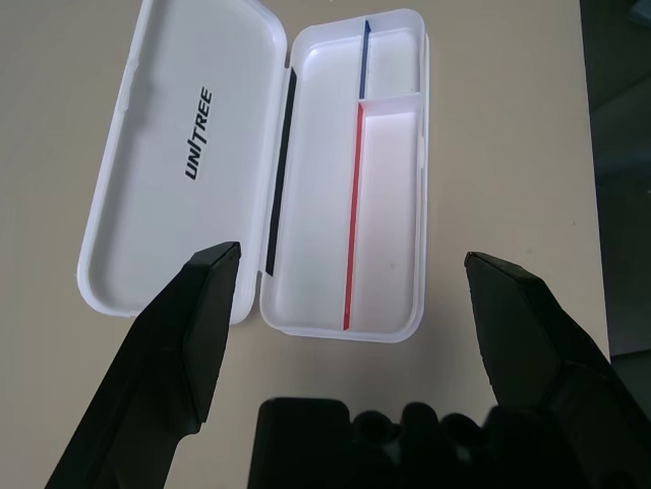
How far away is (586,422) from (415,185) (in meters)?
0.162

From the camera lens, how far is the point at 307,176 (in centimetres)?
24.3

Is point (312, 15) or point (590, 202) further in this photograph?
point (312, 15)

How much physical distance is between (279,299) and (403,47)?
17.2cm

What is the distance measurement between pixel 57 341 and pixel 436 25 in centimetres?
32.7

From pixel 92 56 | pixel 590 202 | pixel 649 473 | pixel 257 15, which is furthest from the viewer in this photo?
pixel 92 56

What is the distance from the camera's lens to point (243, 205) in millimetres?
232

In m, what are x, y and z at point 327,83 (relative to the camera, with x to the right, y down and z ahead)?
(0.002, -0.105, 0.258)

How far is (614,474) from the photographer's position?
64mm

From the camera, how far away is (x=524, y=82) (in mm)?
219

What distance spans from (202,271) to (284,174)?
0.515ft

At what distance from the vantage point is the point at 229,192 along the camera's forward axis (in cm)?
22.5

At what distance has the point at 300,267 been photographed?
229 millimetres

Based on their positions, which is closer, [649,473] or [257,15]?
[649,473]

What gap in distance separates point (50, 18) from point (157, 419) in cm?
47.2

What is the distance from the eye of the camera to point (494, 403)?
0.594 ft

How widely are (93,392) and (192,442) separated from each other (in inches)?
3.24

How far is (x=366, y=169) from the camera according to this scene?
0.234 metres

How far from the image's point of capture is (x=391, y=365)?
0.201 m

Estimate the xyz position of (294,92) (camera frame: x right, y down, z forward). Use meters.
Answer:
(-0.020, -0.102, 0.264)

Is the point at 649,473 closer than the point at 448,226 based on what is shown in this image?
Yes

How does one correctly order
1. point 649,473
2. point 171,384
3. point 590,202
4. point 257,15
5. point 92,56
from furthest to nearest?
point 92,56 → point 257,15 → point 590,202 → point 171,384 → point 649,473

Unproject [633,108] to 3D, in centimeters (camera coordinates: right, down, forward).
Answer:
(27.4, -12.3, 35.3)
